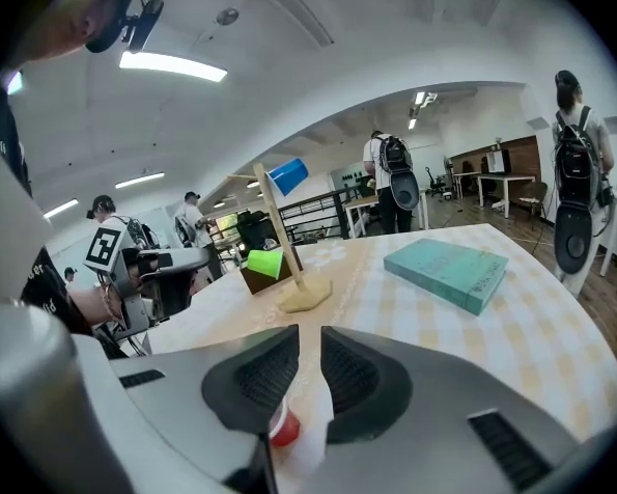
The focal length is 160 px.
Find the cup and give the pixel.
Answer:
(282,429)

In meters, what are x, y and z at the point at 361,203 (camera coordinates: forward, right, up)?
(2.270, 0.802, 0.656)

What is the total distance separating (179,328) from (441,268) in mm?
751

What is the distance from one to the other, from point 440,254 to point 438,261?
1.21 inches

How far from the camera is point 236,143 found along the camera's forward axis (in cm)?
281.9

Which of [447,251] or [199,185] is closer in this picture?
[447,251]

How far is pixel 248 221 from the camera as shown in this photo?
7.946 feet

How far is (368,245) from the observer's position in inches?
23.11

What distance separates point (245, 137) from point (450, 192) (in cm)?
554.9

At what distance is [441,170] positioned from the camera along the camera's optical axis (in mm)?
3788

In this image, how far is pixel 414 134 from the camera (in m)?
3.720

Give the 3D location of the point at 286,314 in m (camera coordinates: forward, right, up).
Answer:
(0.350, -0.052, -0.160)

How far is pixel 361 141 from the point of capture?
4414 millimetres

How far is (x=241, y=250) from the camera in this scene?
9.231 ft

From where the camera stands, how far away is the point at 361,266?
45.9cm

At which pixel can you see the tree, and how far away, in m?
(276, 224), 0.355 m

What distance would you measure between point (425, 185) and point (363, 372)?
6.049 meters

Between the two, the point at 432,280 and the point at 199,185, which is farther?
the point at 199,185
